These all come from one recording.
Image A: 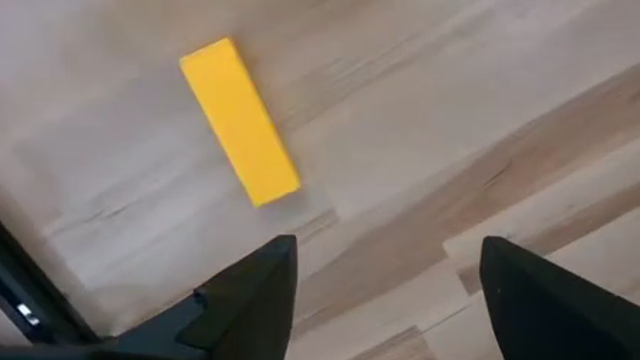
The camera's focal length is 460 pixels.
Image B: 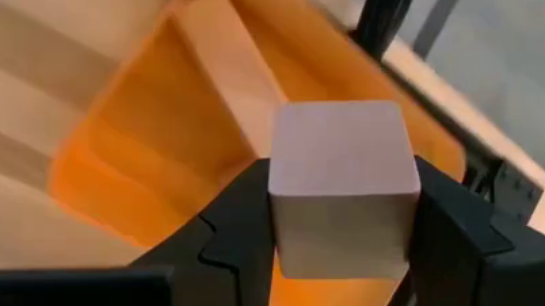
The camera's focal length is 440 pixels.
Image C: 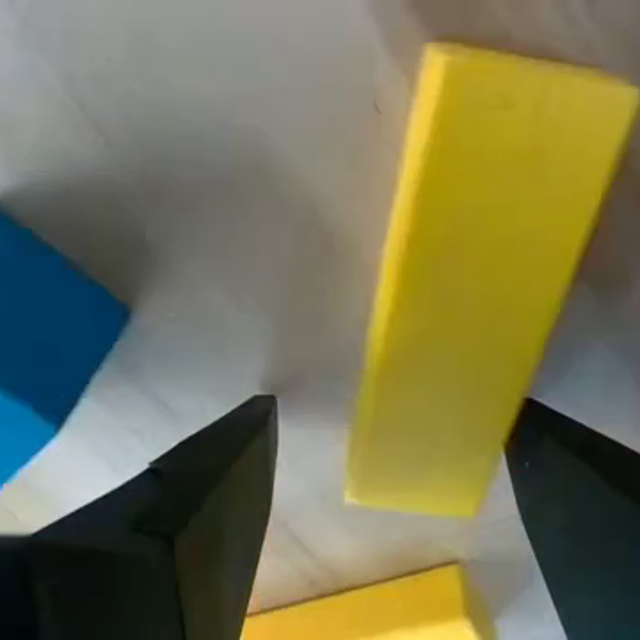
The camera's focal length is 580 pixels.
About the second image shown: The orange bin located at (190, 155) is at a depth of 0.252 metres.
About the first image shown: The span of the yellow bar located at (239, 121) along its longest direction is 0.090 metres.
